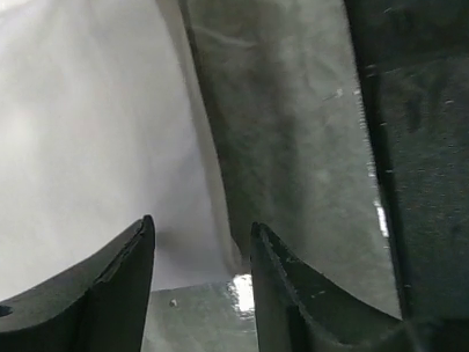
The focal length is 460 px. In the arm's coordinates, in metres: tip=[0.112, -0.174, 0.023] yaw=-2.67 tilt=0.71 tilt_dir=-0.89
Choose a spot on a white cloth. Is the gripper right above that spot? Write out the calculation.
White cloth: at (29, 116)
Spot straight below the gripper: (203, 229)
Error right in the image ≈ -0.067 m
Error up in the image ≈ 0.036 m
Image right, in the arm's axes = (cos(yaw), sin(yaw)) = (cos(-2.67), sin(-2.67)) = (-0.891, -0.454)
Image up, in the arm's axes = (-sin(yaw), cos(yaw)) = (0.454, -0.891)
Move = error right × image right + error up × image up = -0.067 × (-0.891, -0.454) + 0.036 × (0.454, -0.891) = (0.076, -0.002) m
Target = tip + move = (0.112, -0.174) + (0.076, -0.002) = (0.188, -0.176) m
Length of the move = √(0.076² + (-0.002)²) = 0.076 m
Lined up (within 0.02 m)? 0.076 ≥ 0.02, so no
